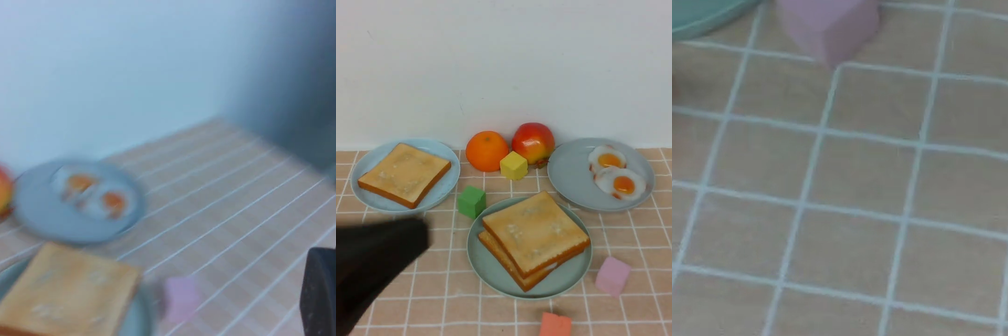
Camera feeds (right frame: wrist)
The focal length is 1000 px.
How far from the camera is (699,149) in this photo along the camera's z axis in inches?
19.04

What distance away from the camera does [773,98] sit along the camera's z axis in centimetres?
49.2

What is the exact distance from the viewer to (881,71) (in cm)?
49.3

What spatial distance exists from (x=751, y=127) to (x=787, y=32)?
0.177 feet

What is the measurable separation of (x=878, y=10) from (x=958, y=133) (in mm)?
85

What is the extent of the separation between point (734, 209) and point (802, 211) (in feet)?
0.11

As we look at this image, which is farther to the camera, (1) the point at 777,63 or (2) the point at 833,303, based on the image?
(1) the point at 777,63

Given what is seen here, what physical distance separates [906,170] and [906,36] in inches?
3.02

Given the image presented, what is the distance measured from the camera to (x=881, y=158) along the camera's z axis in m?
0.47

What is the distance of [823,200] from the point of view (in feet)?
1.51

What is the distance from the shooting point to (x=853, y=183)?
464 millimetres

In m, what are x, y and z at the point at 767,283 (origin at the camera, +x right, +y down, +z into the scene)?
(-0.032, 0.051, 0.445)

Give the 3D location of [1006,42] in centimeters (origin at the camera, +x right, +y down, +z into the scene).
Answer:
(8.2, -6.2, 49.3)

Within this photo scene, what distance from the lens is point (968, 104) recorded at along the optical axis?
1.567ft

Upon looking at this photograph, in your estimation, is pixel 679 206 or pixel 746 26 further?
pixel 746 26

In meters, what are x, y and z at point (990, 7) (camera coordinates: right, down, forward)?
(0.076, -0.081, 0.505)

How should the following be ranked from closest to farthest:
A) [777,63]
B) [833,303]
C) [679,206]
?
[833,303] → [679,206] → [777,63]

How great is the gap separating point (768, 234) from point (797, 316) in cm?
4.2

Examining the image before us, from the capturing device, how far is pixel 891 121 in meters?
0.48

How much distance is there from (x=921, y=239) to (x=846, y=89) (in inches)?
3.51

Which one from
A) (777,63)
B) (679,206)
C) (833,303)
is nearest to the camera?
(833,303)

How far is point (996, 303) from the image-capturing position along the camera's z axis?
428 mm
